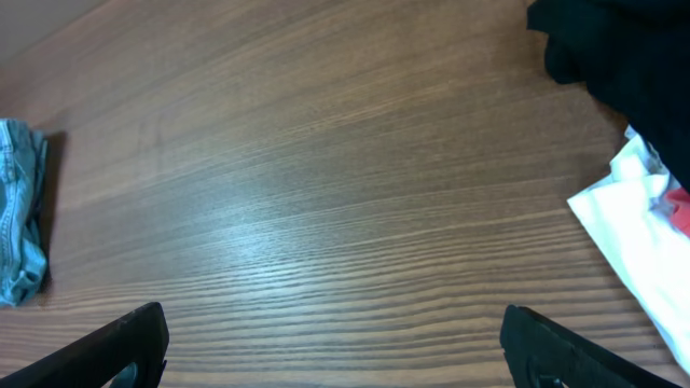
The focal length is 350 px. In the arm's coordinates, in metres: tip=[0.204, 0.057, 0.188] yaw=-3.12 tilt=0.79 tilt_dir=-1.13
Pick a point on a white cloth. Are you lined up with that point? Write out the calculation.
White cloth: at (636, 233)
Spot straight below the gripper: (438, 302)
Error right in the image ≈ 0.131 m
Error up in the image ≈ 0.044 m
Image right, in the arm's axes = (cos(yaw), sin(yaw)) = (cos(-3.12), sin(-3.12)) = (-1.000, -0.022)
Image up, in the arm's axes = (-sin(yaw), cos(yaw)) = (0.022, -1.000)
Move = error right · image right + error up · image up = 0.131 · (-1.000, -0.022) + 0.044 · (0.022, -1.000) = (-0.130, -0.047) m
New position = tip + move = (0.204, 0.057) + (-0.130, -0.047) = (0.074, 0.010) m
Distance to move = √((-0.130)² + (-0.047)²) = 0.138 m
Lined up (within 0.02 m)? 0.138 ≥ 0.02, so no
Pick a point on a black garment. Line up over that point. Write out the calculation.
Black garment: at (624, 54)
Spot straight below the gripper: (438, 302)
Error right in the image ≈ 0.143 m
Error up in the image ≈ 0.168 m
Image right, in the arm's axes = (cos(yaw), sin(yaw)) = (cos(-3.12), sin(-3.12)) = (-1.000, -0.022)
Image up, in the arm's axes = (-sin(yaw), cos(yaw)) = (0.022, -1.000)
Move = error right · image right + error up · image up = 0.143 · (-1.000, -0.022) + 0.168 · (0.022, -1.000) = (-0.139, -0.171) m
New position = tip + move = (0.204, 0.057) + (-0.139, -0.171) = (0.065, -0.114) m
Distance to move = √((-0.139)² + (-0.171)²) = 0.220 m
Lined up before moving (within 0.02 m)? 0.220 ≥ 0.02, so no
